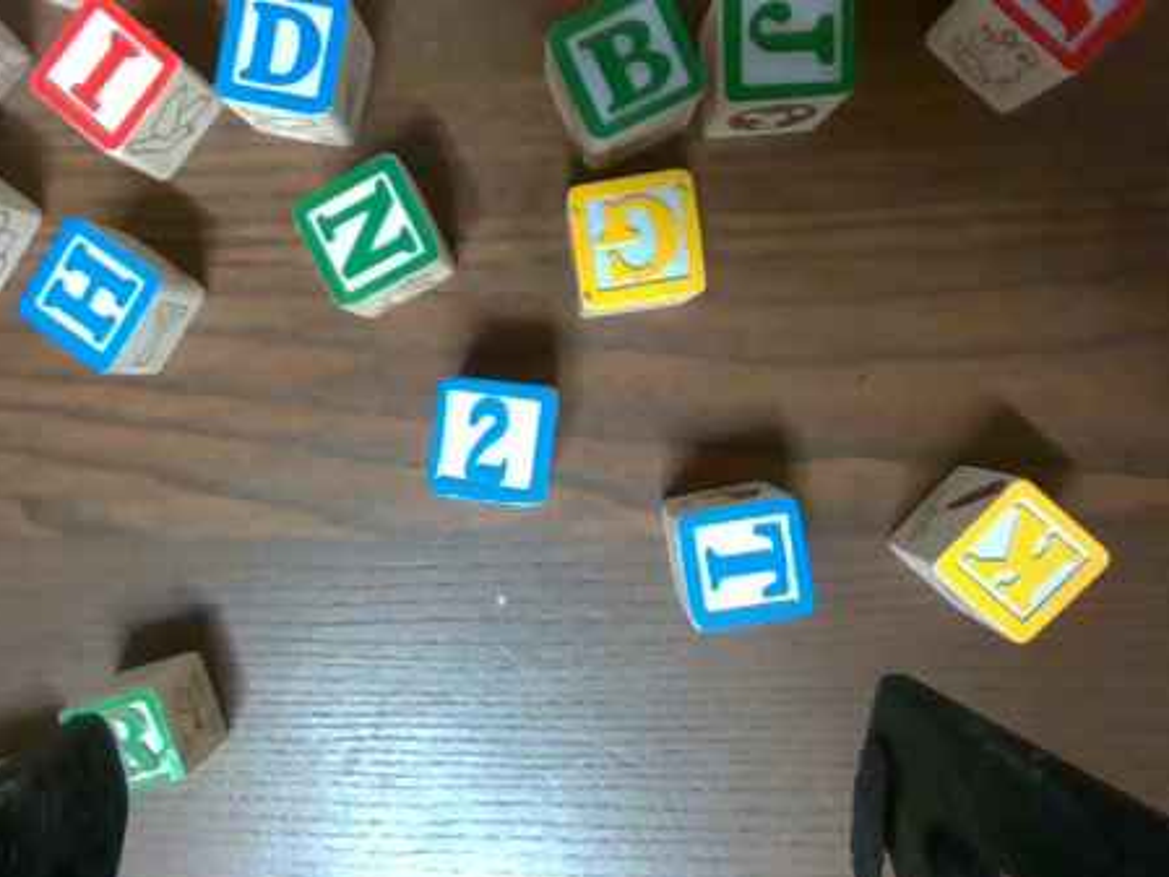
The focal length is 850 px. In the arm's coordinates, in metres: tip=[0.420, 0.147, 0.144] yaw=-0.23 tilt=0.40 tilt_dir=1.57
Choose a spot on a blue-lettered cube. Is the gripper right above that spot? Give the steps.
Blue-lettered cube: pixel (493, 425)
Where the gripper would land: (523, 566)
Offset right in the image ≈ -0.006 m
Offset up in the image ≈ 0.041 m
Image right, in the arm's axes = (cos(yaw), sin(yaw)) = (cos(-0.23), sin(-0.23)) = (0.974, -0.228)
Image up, in the arm's axes = (-sin(yaw), cos(yaw)) = (0.228, 0.974)
Move = offset right × image right + offset up × image up = -0.006 × (0.974, -0.228) + 0.041 × (0.228, 0.974) = (0.004, 0.041) m
Target = tip + move = (0.420, 0.147) + (0.004, 0.041) = (0.424, 0.188) m
Distance to move = √(0.004² + 0.041²) = 0.041 m
Lined up (within 0.02 m)? 0.041 ≥ 0.02, so no
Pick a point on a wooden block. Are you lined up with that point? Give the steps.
Wooden block: pixel (990, 542)
Where the gripper would land: (523, 566)
Offset right in the image ≈ 0.114 m
Offset up in the image ≈ 0.012 m
Image right, in the arm's axes = (cos(yaw), sin(yaw)) = (cos(-0.23), sin(-0.23)) = (0.974, -0.228)
Image up, in the arm's axes = (-sin(yaw), cos(yaw)) = (0.228, 0.974)
Move = offset right × image right + offset up × image up = 0.114 × (0.974, -0.228) + 0.012 × (0.228, 0.974) = (0.114, -0.014) m
Target = tip + move = (0.420, 0.147) + (0.114, -0.014) = (0.534, 0.133) m
Distance to move = √(0.114² + (-0.014)²) = 0.115 m
Lined up (within 0.02 m)? 0.115 ≥ 0.02, so no
